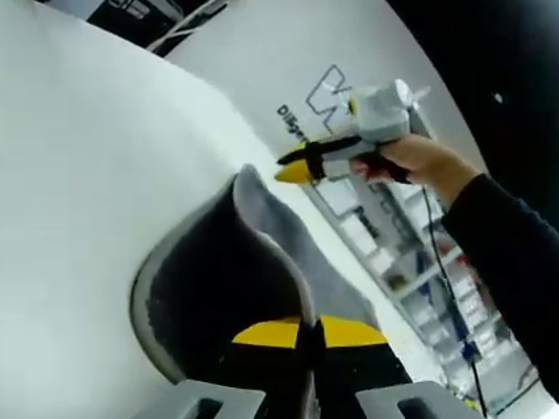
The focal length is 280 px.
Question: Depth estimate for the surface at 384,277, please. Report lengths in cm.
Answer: around 300.2 cm

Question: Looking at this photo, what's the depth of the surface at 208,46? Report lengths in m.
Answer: around 2.216 m

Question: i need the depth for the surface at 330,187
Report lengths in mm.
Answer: around 2411 mm

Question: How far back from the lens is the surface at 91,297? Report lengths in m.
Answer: around 0.089 m

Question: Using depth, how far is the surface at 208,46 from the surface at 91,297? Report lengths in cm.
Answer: around 268.7 cm

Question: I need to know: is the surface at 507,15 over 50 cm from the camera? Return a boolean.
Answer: true

